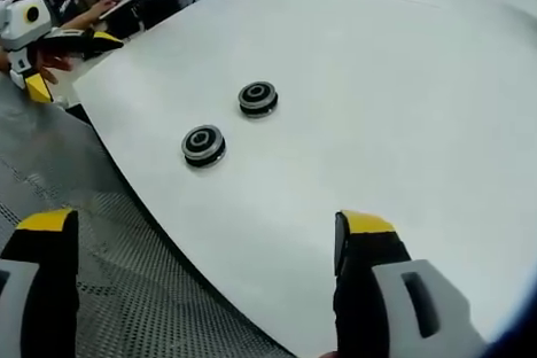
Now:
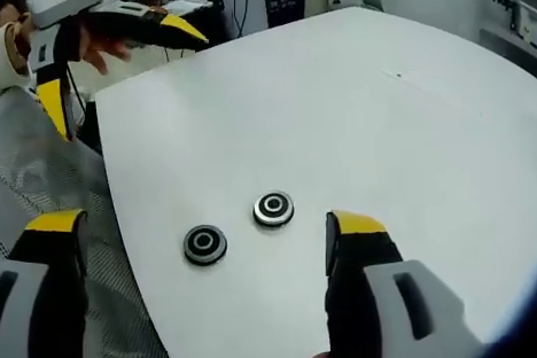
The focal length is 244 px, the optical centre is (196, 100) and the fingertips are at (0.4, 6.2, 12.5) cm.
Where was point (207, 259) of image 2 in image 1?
[207, 154]
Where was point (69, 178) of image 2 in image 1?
[60, 143]
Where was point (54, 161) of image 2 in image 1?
[43, 130]
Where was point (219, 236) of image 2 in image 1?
[214, 131]
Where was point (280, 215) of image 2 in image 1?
[264, 97]
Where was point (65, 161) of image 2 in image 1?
[54, 131]
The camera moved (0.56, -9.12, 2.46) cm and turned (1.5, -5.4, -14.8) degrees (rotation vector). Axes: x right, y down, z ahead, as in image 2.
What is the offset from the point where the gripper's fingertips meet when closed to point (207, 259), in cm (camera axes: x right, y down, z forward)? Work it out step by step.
Same point in image 1: (207, 154)
Lens distortion: too large to triangulate
Estimated depth: about 19.2 cm
Right of the camera: about 1.1 cm
Down from the camera: about 14.9 cm
From the fingertips = (right, down, depth) - fingertips = (1.1, 14.9, 19.2) - (0.4, 6.2, 12.5) = (0.7, 8.7, 6.7) cm
Would closing now pinch that exact spot? no
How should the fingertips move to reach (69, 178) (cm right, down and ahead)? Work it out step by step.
Same point in image 1: (60, 143)
Lens distortion: too large to triangulate
Estimated depth: about 29.4 cm
Right of the camera: about -17.6 cm
Down from the camera: about 10.9 cm
From the fingertips = (right, down, depth) - fingertips = (-17.6, 10.9, 29.4) - (0.4, 6.2, 12.5) = (-18.0, 4.7, 16.9) cm
Would closing now pinch that exact spot? no
